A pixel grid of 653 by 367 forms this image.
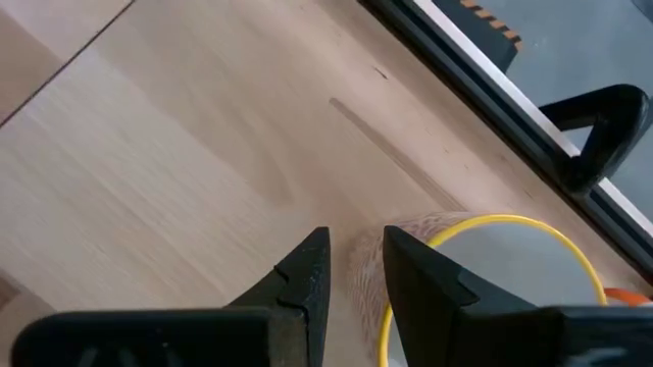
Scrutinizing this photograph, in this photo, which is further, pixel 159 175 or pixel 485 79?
pixel 485 79

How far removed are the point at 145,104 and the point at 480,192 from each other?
25.1cm

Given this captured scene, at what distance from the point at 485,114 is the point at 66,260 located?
30.7cm

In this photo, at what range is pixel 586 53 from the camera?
127.6 centimetres

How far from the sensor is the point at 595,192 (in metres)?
0.27

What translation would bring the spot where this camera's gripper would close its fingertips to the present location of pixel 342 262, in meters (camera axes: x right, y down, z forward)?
(-0.004, 0.031, 0.102)

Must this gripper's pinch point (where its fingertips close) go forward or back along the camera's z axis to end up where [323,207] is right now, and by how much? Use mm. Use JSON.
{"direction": "forward", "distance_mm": 101}

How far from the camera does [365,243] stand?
0.21 m

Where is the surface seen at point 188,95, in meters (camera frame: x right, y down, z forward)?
(-0.087, -0.054, 0.199)

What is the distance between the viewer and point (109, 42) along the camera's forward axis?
19.3 cm

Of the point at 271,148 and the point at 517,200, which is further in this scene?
the point at 517,200

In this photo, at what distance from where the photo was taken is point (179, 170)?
0.20m

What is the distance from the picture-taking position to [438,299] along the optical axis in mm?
69

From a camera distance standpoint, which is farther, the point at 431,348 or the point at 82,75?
the point at 82,75

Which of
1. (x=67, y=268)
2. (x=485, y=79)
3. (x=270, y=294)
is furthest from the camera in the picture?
(x=485, y=79)

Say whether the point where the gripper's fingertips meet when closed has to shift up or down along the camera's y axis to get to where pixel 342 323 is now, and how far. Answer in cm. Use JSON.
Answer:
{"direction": "down", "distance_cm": 7.1}

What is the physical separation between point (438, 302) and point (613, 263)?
31.7 centimetres

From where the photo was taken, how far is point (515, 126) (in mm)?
262

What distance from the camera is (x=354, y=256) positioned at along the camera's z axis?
21.1 cm

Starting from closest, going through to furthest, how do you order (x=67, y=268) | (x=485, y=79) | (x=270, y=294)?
(x=270, y=294) → (x=67, y=268) → (x=485, y=79)

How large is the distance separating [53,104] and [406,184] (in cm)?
21.7

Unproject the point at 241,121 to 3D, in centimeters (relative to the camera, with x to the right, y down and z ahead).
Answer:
(-5.6, -3.9, 20.3)

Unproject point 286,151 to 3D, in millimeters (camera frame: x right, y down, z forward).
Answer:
(-29, -21, 207)

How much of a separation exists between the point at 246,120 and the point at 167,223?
7.8cm

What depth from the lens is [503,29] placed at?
4.014ft

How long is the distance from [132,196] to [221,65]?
0.311ft

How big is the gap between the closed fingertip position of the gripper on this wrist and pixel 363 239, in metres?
0.10
